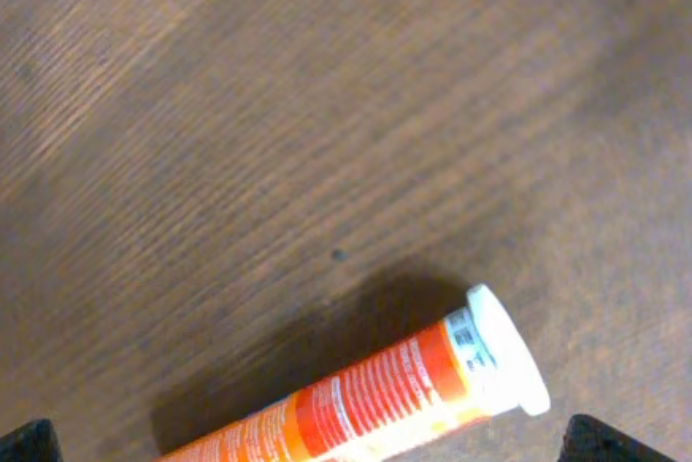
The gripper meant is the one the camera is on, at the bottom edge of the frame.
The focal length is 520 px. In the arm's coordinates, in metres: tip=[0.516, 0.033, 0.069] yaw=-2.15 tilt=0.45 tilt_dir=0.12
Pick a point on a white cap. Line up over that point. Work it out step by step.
White cap: pixel (492, 319)
Going straight down, the gripper lands at: (365, 367)
Gap right in the picture ~ 0.032 m
Gap up in the picture ~ 0.016 m
Picture right, in the arm's axes = (cos(yaw), sin(yaw)) = (cos(-2.15), sin(-2.15)) = (-0.547, -0.837)
Picture up, in the arm's axes = (-sin(yaw), cos(yaw)) = (0.837, -0.547)
Move = gap right * picture right + gap up * picture up = 0.032 * (-0.547, -0.837) + 0.016 * (0.837, -0.547) = (-0.004, -0.036) m
Target = tip + move = (0.516, 0.033) + (-0.004, -0.036) = (0.512, -0.003) m
Distance to move = sqrt((-0.004)**2 + (-0.036)**2) = 0.036 m
Lined up to begin with (within 0.02 m)? 0.036 >= 0.02, so no
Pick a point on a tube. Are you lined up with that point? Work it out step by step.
Tube: pixel (457, 373)
Going straight down, the gripper lands at: (365, 367)
Gap right in the picture ~ 0.024 m
Gap up in the picture ~ 0.003 m
Picture right, in the arm's axes = (cos(yaw), sin(yaw)) = (cos(-2.15), sin(-2.15)) = (-0.547, -0.837)
Picture up, in the arm's axes = (-sin(yaw), cos(yaw)) = (0.837, -0.547)
Move = gap right * picture right + gap up * picture up = 0.024 * (-0.547, -0.837) + 0.003 * (0.837, -0.547) = (-0.011, -0.022) m
Target = tip + move = (0.516, 0.033) + (-0.011, -0.022) = (0.505, 0.011) m
Distance to move = sqrt((-0.011)**2 + (-0.022)**2) = 0.025 m
Lined up (within 0.02 m)? 0.025 >= 0.02, so no
